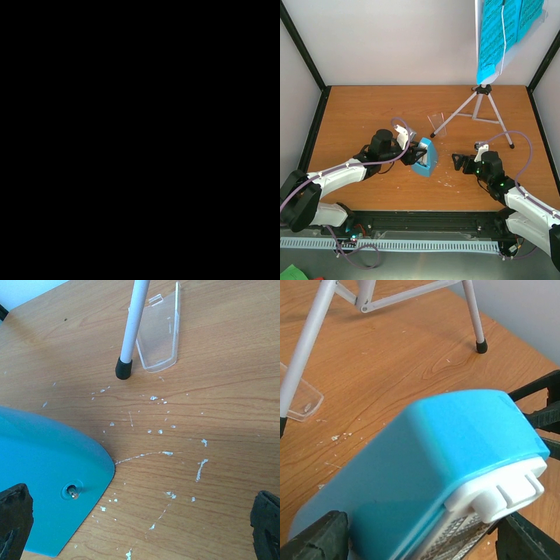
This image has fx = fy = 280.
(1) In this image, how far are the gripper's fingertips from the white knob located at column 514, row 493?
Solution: Around 41 millimetres, I'd say.
